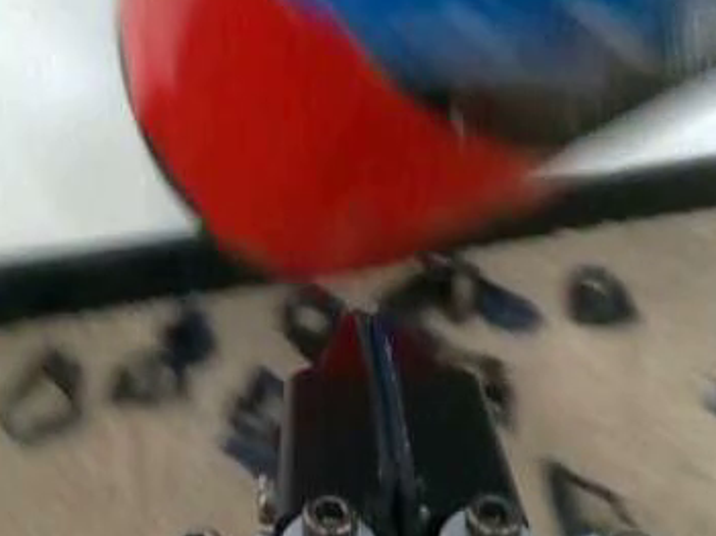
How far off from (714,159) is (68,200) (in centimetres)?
62.9

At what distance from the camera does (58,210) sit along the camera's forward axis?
0.489 m

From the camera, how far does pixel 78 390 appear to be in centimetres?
48.3

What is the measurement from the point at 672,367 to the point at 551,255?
134mm

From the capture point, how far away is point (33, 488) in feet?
1.406

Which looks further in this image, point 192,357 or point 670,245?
point 670,245

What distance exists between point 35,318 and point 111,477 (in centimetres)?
13.6

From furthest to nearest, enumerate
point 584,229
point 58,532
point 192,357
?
point 584,229 → point 192,357 → point 58,532

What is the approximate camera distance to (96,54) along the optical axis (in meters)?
0.448

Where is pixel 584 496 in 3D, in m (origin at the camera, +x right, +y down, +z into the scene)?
(0.168, 0.129, 0.495)

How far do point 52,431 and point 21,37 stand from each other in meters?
0.202

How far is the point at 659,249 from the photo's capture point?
0.696 m

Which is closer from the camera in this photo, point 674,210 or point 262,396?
point 262,396

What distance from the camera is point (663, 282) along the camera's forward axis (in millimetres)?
664

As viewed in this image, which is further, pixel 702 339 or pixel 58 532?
pixel 702 339

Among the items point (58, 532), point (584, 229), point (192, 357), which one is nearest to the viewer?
point (58, 532)

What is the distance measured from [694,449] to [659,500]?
0.194ft

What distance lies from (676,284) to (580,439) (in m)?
0.209

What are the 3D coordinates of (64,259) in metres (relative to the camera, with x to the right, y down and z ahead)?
(-0.230, -0.004, 0.506)

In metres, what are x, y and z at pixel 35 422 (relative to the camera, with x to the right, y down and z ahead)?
(-0.234, 0.084, 0.460)

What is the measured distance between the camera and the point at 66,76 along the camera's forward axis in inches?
17.59

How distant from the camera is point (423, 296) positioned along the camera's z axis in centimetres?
60.4

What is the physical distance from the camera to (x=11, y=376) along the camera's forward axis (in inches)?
18.97
